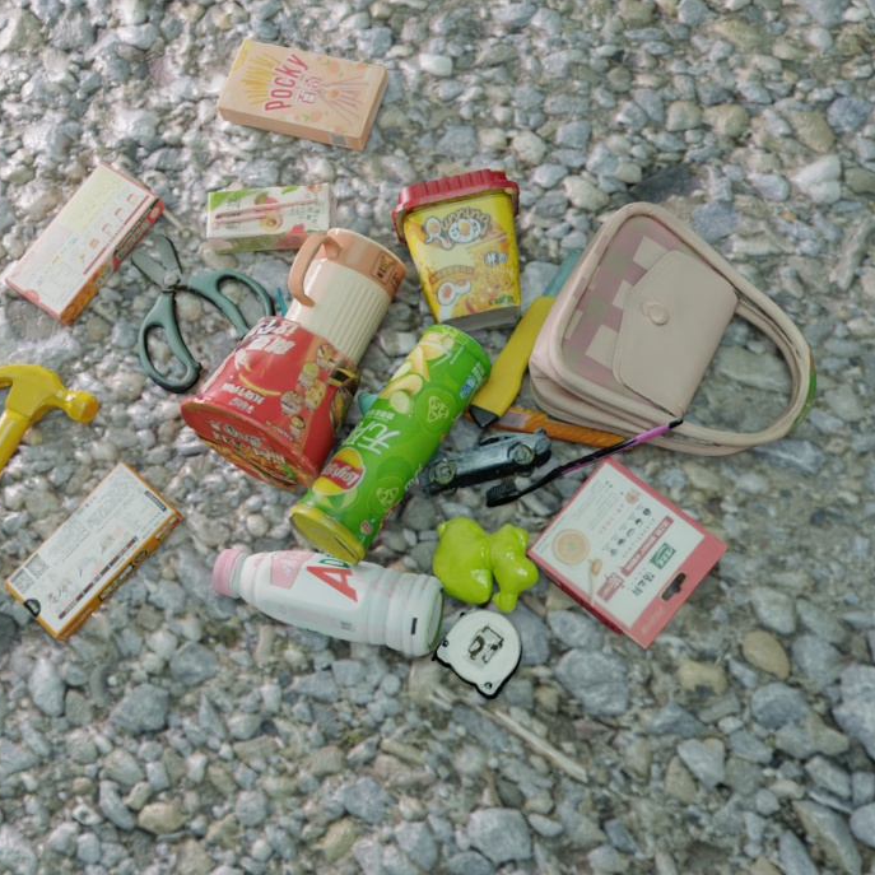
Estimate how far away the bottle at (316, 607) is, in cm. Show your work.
Endpoints: (212, 572), (441, 620)
Real size ~ 19.9 cm
Apparent size = sqrt((441 - 212)**2 + (620 - 572)**2) = 234 px
Focal length ~ 1170 px
Distance = focal length * real size / apparent size = 1170 * 19.9 / 234 = 99.5 cm
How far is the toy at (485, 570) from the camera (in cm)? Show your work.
Endpoints: (432, 569), (537, 569)
Real size ~ 8.9 cm
Apparent size = 537 - 432 = 105 px
Distance = focal length * real size / apparent size = 1170 * 8.9 / 105 = 99.2 cm
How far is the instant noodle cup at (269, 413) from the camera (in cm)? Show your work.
Endpoints: (324, 339), (231, 463)
Real size ~ 13.6 cm
Apparent size = sqrt((324 - 231)**2 + (463 - 339)**2) = 155 px
Distance = focal length * real size / apparent size = 1170 * 13.6 / 155 = 102.7 cm
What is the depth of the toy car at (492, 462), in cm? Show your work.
Endpoints: (417, 476), (551, 445)
Real size ~ 12.0 cm
Apparent size = sqrt((551 - 417)**2 + (476 - 445)**2) = 138 px
Distance = focal length * real size / apparent size = 1170 * 12.0 / 138 = 101.7 cm
